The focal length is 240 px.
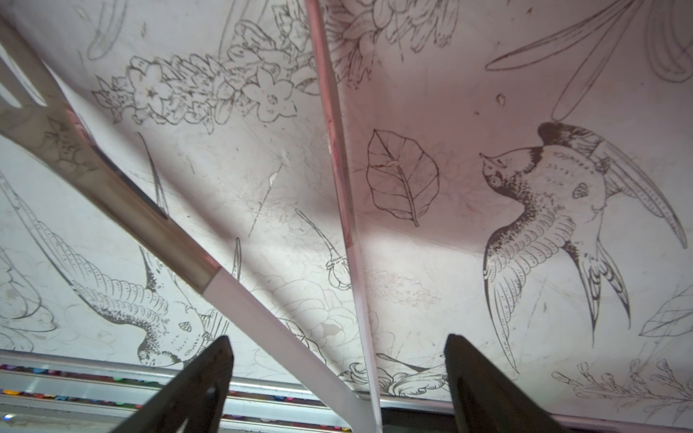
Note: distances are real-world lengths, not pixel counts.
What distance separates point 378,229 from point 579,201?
0.326ft

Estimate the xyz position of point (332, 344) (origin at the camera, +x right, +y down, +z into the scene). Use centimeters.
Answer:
(-0.5, 8.2, 16.3)

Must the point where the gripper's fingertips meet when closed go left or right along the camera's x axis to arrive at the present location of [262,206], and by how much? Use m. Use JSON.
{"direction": "left", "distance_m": 0.040}

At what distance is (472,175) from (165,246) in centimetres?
14.3

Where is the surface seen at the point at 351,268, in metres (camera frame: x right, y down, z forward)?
(0.006, 0.029, 0.136)

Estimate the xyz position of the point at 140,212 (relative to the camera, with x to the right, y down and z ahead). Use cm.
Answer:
(-8.4, 0.0, 10.2)

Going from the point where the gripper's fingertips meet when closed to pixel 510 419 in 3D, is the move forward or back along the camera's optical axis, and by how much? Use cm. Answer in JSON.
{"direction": "back", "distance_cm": 3.1}

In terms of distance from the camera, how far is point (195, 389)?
0.073 m

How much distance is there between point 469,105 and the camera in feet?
0.341

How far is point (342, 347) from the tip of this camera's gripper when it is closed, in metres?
0.077

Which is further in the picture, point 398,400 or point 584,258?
point 398,400

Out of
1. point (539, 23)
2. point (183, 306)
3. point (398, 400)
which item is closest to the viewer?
point (539, 23)

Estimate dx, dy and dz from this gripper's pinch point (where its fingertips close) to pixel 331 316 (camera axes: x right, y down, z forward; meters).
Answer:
(-0.006, 0.010, 0.058)

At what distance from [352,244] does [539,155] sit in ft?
0.314

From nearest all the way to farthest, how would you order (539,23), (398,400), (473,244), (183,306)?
(539,23), (473,244), (183,306), (398,400)

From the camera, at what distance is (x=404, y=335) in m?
0.158

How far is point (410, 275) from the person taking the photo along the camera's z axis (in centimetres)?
13.9

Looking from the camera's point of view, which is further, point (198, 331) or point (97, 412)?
point (97, 412)

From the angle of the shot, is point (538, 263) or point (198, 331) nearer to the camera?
point (538, 263)

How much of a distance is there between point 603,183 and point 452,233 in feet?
0.235

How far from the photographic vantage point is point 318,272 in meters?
0.140

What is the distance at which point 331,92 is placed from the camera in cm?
10.3

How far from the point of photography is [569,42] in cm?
9.4

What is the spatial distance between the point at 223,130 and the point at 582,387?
27.9 centimetres

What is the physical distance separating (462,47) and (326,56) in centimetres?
5.4

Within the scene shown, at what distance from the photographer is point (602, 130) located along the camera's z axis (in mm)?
107

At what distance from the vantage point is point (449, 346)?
0.096 metres
